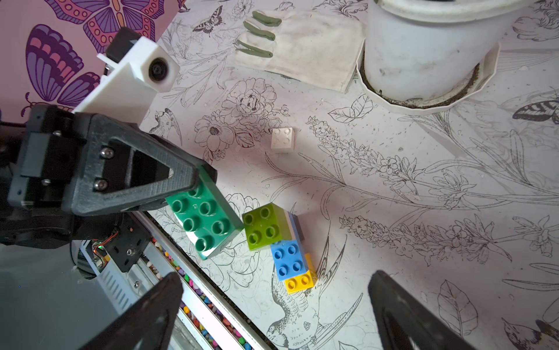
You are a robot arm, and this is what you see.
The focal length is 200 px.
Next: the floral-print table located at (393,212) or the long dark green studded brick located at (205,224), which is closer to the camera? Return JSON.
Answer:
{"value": "long dark green studded brick"}
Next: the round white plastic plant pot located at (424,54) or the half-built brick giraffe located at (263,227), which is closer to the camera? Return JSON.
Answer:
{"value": "half-built brick giraffe"}
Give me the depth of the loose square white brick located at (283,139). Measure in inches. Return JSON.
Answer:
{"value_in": 11.8}
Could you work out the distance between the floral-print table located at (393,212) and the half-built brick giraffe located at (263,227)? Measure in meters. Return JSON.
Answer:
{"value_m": 0.176}
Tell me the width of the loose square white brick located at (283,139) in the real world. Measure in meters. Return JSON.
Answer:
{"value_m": 0.036}
